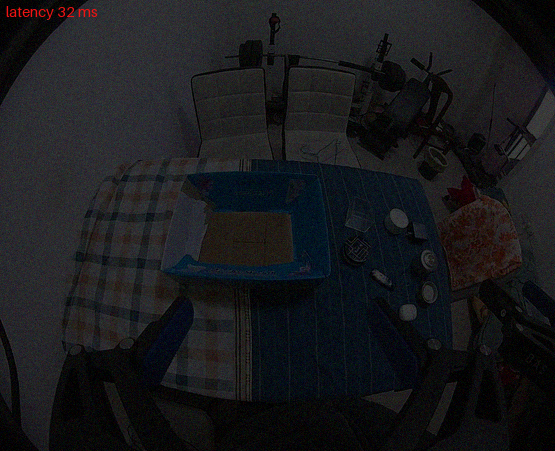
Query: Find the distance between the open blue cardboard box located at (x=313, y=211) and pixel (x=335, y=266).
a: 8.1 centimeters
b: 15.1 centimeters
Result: b: 15.1 centimeters
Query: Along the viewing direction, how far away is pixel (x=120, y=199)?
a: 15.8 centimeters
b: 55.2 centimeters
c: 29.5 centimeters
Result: b: 55.2 centimeters
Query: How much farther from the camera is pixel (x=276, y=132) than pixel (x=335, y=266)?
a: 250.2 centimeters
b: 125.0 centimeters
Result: b: 125.0 centimeters
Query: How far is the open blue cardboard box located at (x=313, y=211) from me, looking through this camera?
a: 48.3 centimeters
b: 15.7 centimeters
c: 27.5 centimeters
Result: a: 48.3 centimeters
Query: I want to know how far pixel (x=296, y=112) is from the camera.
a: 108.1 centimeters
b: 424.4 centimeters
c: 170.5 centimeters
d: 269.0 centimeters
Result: a: 108.1 centimeters
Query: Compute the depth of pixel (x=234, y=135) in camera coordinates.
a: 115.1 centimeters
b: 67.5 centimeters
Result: a: 115.1 centimeters
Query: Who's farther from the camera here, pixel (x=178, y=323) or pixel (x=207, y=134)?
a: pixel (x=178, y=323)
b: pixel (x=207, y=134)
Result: b: pixel (x=207, y=134)
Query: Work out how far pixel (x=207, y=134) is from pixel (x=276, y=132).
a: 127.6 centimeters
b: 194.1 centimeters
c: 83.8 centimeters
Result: c: 83.8 centimeters
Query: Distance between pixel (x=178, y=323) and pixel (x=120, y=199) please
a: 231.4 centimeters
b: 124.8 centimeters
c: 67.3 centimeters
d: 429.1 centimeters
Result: c: 67.3 centimeters
